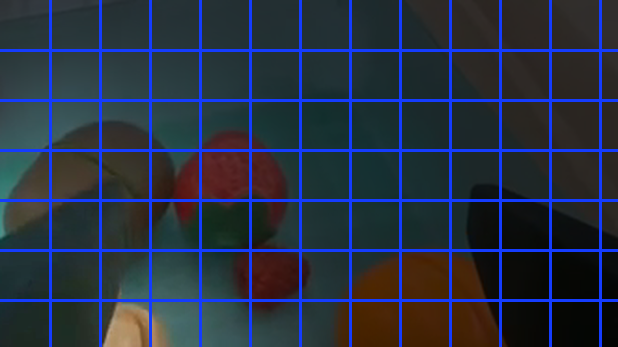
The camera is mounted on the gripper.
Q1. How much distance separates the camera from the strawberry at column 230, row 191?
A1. 8.4 inches

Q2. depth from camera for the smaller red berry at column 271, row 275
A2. 8.7 inches

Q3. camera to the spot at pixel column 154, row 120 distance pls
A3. 11.3 inches

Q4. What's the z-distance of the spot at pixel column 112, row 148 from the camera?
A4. 8.4 inches

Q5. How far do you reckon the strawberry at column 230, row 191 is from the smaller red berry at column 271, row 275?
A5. 1.3 inches

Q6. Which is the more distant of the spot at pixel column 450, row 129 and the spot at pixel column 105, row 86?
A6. the spot at pixel column 105, row 86

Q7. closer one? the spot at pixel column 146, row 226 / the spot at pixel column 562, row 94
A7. the spot at pixel column 146, row 226

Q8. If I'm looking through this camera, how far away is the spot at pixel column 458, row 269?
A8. 7.7 inches

